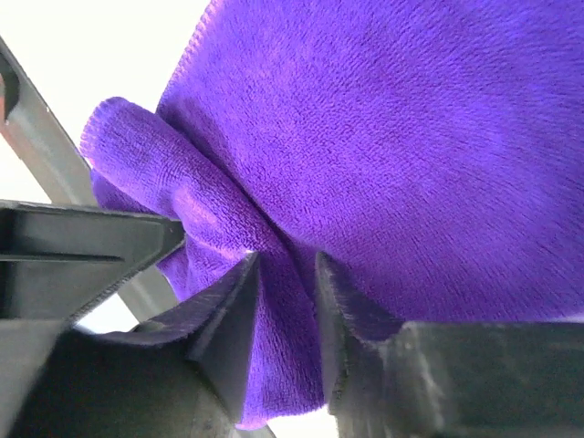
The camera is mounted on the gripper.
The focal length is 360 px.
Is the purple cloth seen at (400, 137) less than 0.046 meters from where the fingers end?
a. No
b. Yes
a. No
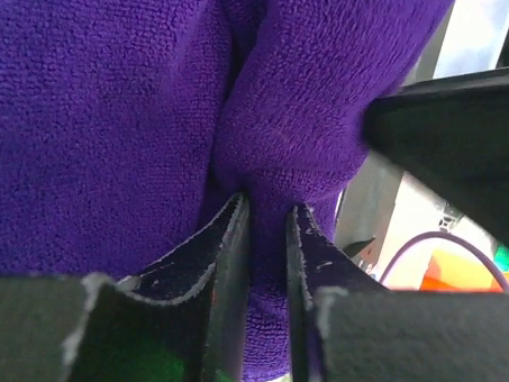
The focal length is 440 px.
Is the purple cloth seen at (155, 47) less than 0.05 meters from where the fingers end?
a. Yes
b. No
b. No
